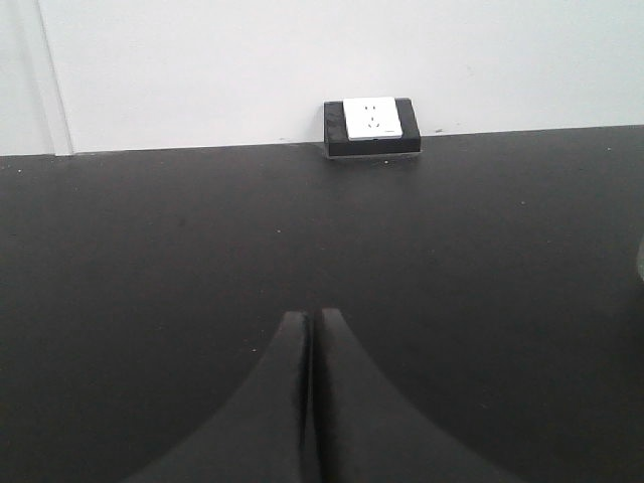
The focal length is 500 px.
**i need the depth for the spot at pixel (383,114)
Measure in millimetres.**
815

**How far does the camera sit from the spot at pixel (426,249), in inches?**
19.2

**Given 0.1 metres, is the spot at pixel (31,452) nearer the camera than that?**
Nope

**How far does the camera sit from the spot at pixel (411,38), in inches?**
32.0

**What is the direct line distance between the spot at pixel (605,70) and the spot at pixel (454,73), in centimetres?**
26.4

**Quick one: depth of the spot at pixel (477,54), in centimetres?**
83.1

